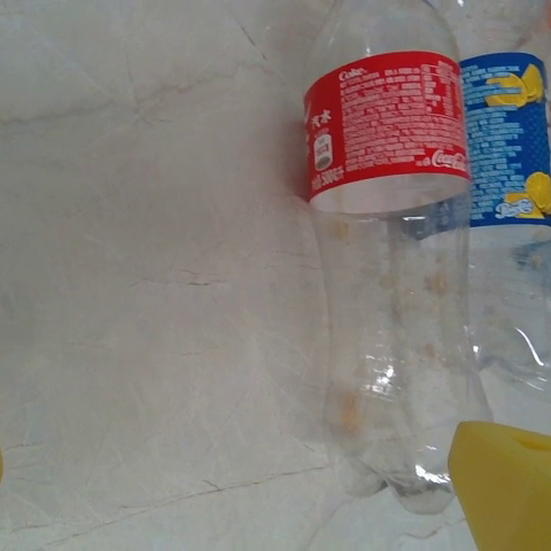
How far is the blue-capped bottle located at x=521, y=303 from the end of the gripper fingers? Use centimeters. approx 18.7 cm
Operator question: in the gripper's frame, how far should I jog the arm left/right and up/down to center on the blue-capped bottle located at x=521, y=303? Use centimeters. The gripper should go 14.2 cm to the right and 3.2 cm down.
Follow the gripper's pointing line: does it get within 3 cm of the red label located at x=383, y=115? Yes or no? No.
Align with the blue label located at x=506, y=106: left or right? Hmm, right.
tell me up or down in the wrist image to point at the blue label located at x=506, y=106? Up, in the camera frame.
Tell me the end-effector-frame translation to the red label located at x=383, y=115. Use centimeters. The fingertips will meet the red label located at x=383, y=115 after a gripper-frame move of 5.8 cm to the right, 5.4 cm up and 10.3 cm forward.
